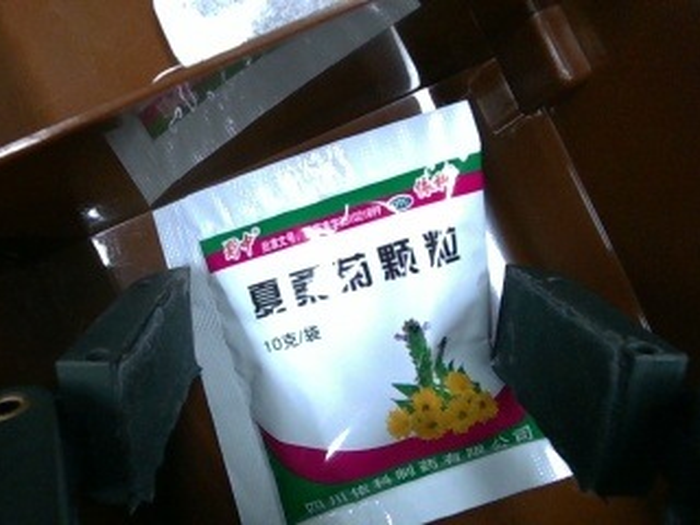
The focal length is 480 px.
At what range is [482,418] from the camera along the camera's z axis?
0.093 metres

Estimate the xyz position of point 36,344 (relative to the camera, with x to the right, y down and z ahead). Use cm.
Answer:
(-6.4, 1.7, 9.1)

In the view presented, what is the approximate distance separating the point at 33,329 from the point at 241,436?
4.9 cm

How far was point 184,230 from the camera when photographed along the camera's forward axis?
90mm

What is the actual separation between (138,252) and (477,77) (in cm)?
8.8

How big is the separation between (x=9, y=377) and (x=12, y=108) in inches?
2.45

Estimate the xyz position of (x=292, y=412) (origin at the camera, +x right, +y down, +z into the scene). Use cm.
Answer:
(-1.1, 2.9, 9.0)

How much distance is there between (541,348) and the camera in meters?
0.077

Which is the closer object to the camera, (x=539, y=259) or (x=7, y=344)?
(x=7, y=344)

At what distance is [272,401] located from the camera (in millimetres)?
90

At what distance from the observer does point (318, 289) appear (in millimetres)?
88

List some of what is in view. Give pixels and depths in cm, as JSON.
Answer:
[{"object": "white sachet", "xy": [357, 329], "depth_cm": 8.9}]

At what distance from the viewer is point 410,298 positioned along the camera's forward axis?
8.9 cm

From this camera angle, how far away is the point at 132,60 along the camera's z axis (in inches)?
4.10

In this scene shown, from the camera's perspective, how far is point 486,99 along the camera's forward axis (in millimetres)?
114

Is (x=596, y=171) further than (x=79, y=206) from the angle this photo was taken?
Yes

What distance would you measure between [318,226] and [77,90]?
0.067 metres
